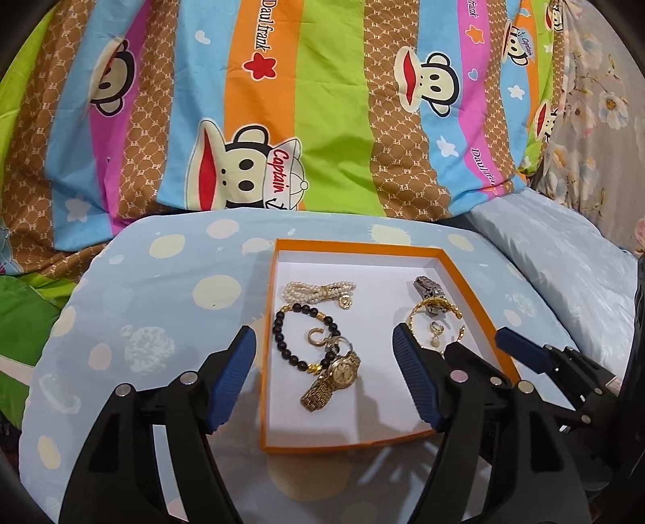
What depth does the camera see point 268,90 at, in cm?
Approx. 36.8 centimeters.
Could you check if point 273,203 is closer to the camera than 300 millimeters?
Nope.
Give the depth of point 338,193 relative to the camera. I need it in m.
Approx. 0.447 meters.
